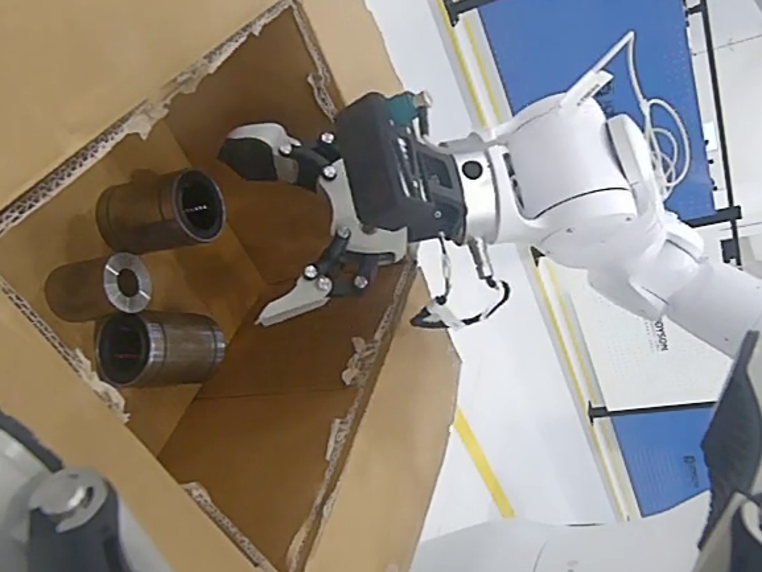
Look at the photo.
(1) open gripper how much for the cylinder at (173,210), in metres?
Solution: 0.048 m
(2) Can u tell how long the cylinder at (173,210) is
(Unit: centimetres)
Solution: 8.5 cm
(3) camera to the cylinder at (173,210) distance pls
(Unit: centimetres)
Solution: 40.9 cm
